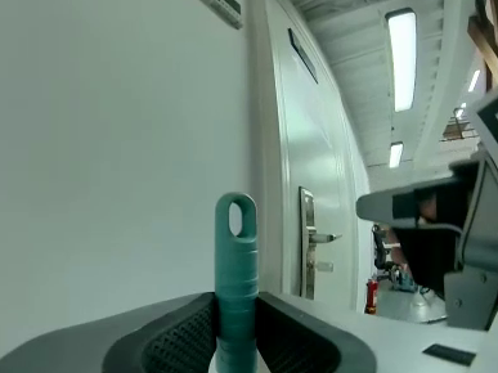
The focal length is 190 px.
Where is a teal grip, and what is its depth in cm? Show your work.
Pixel: (236, 254)
Endpoints: (215, 286), (256, 286)
Size in pixels = 256 - 215 = 41 px
Real size ~ 2.1 cm
Depth = focal length * real size / size in pixels = 190 * 2.1 / 41 = 9.7 cm
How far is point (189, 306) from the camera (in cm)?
8.0
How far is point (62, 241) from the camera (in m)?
0.12
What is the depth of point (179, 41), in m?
0.22
